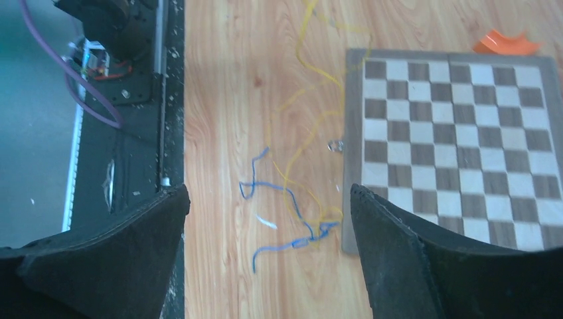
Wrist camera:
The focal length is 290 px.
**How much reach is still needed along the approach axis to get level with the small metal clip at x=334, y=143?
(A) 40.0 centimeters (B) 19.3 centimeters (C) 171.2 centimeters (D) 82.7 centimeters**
(B)

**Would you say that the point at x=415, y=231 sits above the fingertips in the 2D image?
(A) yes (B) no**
(B)

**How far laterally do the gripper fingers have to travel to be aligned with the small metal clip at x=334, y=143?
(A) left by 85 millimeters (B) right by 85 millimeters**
(B)

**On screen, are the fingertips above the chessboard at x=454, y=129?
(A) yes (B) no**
(B)

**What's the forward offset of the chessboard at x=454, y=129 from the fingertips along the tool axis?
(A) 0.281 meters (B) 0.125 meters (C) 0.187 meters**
(C)

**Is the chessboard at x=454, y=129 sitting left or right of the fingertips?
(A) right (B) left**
(A)

